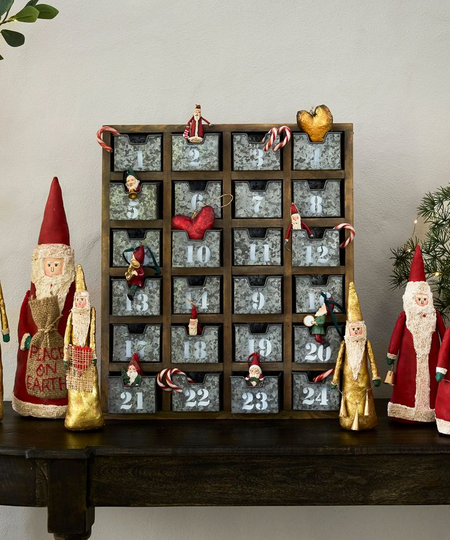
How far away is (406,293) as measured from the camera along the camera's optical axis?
1251 mm

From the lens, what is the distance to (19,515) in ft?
5.11

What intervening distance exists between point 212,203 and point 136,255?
0.21m

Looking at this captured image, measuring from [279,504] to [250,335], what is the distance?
39 cm

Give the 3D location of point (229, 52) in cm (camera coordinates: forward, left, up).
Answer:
(159, -1, 61)

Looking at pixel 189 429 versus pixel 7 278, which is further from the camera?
pixel 7 278

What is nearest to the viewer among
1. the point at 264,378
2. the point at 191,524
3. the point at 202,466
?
the point at 202,466

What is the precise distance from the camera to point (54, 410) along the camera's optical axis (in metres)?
1.29

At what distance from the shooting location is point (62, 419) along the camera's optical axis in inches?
51.0

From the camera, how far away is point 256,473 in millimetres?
1057

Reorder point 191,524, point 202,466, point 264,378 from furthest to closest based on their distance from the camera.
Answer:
point 191,524 > point 264,378 > point 202,466

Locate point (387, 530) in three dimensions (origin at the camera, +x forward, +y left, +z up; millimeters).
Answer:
(1556, -446, -715)

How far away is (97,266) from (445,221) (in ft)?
3.04

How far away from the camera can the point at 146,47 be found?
159 centimetres

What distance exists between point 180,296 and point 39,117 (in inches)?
27.4

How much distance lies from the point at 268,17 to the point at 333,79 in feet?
0.84

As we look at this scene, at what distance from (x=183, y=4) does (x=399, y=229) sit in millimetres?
878

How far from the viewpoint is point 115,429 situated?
1212mm

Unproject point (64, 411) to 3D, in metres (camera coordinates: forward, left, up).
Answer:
(1.29, 0.37, -0.32)

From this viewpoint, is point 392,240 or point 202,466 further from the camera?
point 392,240

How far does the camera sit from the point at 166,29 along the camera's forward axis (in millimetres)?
1594

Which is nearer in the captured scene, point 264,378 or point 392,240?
point 264,378

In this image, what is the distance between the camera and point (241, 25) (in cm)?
159
